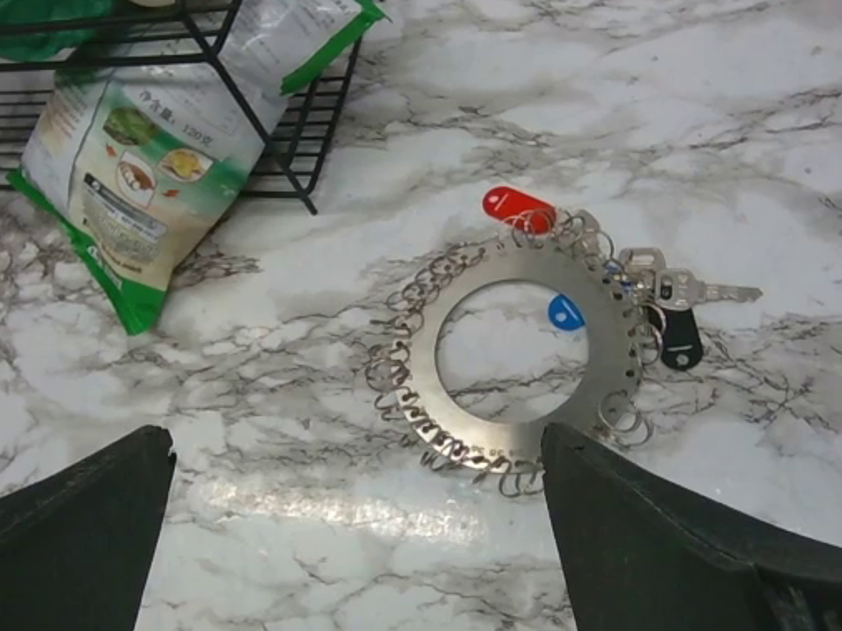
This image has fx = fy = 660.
Input: If a card slides sideways across the lens and the green packet seen at (138,154) is still visible after the blue tag seen at (564,315) is hidden, which side did the card come from, right or left?
Output: right
Input: For a person standing where the camera is and facing the same way, which hand, right or left, is nearer to the blue tag seen at (564,315)?
Output: right
Input: If you read the photo like a line of English text, does the green packet seen at (138,154) come before or after the middle?
Output: before
Input: If the photo is revealed on screen with a downward wipe, which of the blue tag seen at (564,315) or the green packet seen at (138,154) shows up first?
Output: the green packet
